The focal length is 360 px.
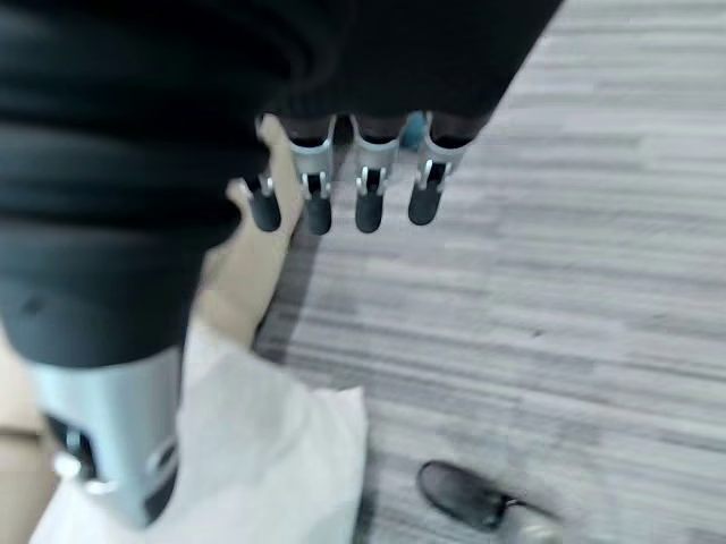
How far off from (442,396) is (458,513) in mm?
153

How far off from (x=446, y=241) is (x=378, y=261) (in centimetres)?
13.1

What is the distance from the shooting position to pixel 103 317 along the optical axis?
0.055 m

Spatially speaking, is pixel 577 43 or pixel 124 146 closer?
pixel 124 146

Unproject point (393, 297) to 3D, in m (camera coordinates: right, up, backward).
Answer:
(0.085, -0.015, -0.641)

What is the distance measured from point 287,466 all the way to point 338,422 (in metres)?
0.101

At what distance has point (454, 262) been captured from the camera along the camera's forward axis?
0.644 meters

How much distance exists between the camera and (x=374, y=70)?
0.239 ft

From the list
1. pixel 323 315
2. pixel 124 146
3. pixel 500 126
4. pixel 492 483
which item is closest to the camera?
pixel 124 146

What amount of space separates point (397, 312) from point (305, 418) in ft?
0.849

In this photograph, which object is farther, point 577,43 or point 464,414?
point 577,43

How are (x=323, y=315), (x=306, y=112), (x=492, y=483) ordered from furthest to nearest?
(x=323, y=315)
(x=492, y=483)
(x=306, y=112)

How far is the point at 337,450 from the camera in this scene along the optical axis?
0.469 m

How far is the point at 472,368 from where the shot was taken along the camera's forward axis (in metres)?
0.557

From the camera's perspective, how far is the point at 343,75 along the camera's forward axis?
0.073 meters

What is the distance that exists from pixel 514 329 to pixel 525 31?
1.848ft

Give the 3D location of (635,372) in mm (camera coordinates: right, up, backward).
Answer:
(409, -117, -506)

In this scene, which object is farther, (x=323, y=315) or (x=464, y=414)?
(x=323, y=315)

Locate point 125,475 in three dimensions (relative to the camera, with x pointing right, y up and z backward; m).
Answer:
(-0.040, -0.034, -0.066)

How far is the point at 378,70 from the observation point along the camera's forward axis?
7.3cm

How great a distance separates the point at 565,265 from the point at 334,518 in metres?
0.519

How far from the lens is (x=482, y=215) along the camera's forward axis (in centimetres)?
67.3

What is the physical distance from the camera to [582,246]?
60.5 cm
